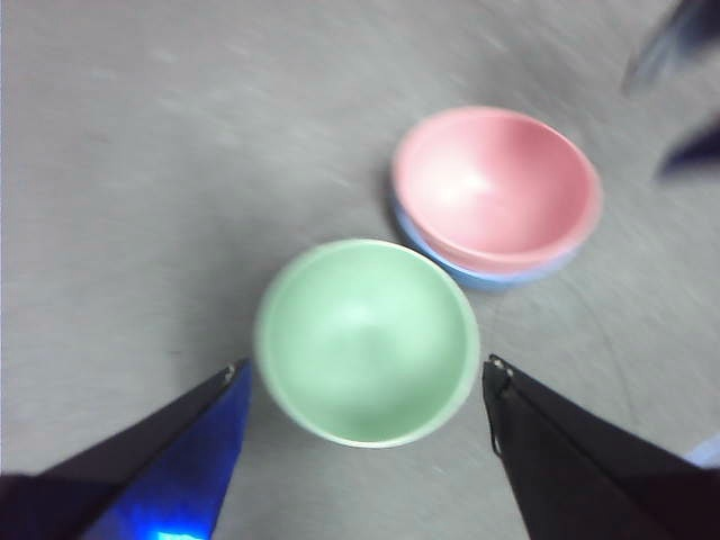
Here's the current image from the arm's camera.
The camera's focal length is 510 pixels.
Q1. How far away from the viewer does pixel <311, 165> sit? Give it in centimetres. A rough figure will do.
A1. 52 cm

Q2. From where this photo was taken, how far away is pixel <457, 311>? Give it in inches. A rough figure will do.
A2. 15 in

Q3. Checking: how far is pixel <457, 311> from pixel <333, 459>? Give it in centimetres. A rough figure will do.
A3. 15 cm

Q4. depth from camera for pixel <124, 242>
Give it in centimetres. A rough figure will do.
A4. 48 cm

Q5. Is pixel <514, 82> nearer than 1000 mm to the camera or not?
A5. Yes

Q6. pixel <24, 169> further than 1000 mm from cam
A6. No

